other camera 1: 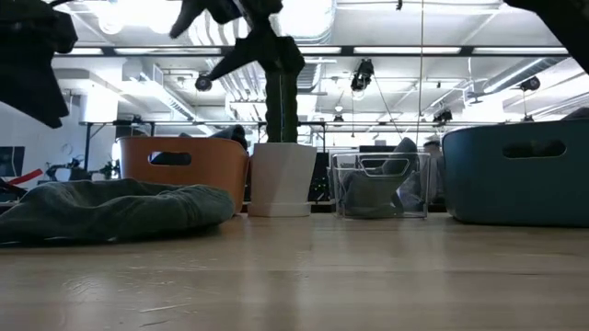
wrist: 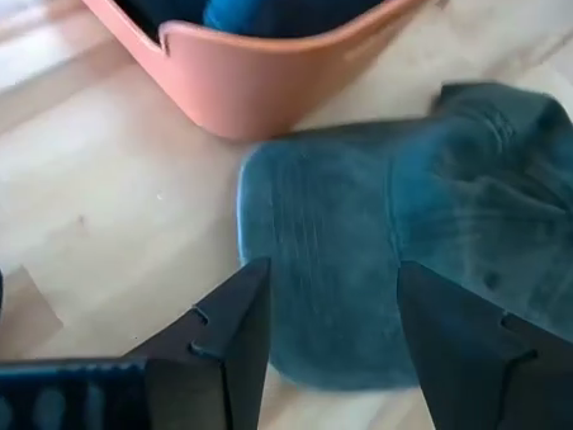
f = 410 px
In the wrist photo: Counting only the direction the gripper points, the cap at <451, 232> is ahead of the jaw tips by 10.1 centimetres.
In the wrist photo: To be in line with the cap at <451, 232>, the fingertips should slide 6.8 centimetres to the right.
